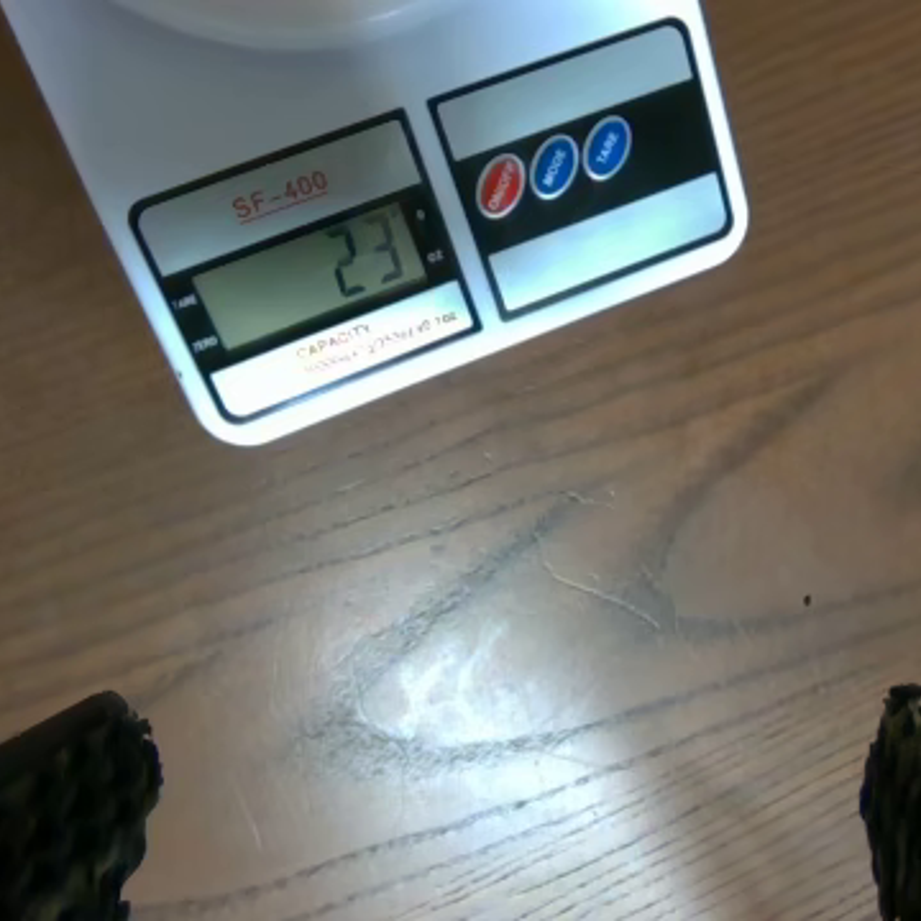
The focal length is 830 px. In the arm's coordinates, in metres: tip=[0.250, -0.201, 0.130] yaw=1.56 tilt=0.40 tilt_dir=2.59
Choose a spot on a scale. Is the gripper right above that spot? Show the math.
Scale: at (400, 188)
Spot straight below the gripper: (408, 527)
Gap right in the picture ≈ -0.003 m
Gap up in the picture ≈ 0.086 m
Picture right, in the arm's axes = (cos(yaw), sin(yaw)) = (cos(1.56), sin(1.56)) = (0.011, 1.000)
Picture up, in the arm's axes = (-sin(yaw), cos(yaw)) = (-1.000, 0.011)
Move = gap right · picture right + gap up · picture up = -0.003 · (0.011, 1.000) + 0.086 · (-1.000, 0.011) = (-0.086, -0.002) m
New position = tip + move = (0.250, -0.201) + (-0.086, -0.002) = (0.164, -0.203) m
Distance to move = √((-0.086)² + (-0.002)²) = 0.086 m
Lined up (within 0.02 m)? 0.086 ≥ 0.02, so no
